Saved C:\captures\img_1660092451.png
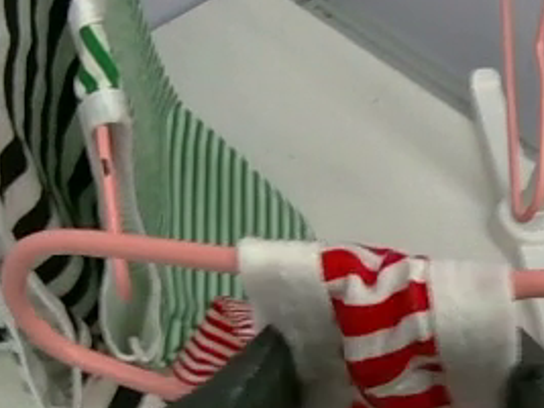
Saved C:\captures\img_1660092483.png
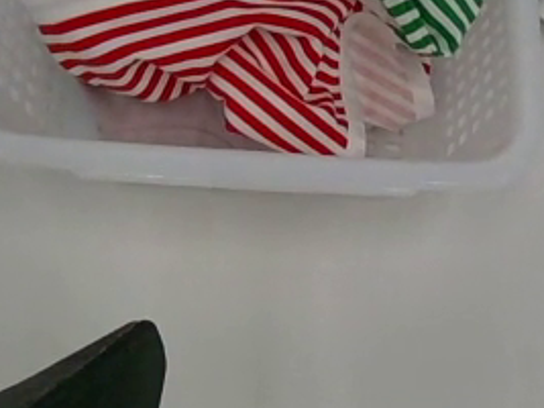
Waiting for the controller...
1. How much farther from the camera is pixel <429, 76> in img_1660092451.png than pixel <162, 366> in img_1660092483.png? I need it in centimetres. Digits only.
67
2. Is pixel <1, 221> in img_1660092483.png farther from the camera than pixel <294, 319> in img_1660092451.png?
Yep
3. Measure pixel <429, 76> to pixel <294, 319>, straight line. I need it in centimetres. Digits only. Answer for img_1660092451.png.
73
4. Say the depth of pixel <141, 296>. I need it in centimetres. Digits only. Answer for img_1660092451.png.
41
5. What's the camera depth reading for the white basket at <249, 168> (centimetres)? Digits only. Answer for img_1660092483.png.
34
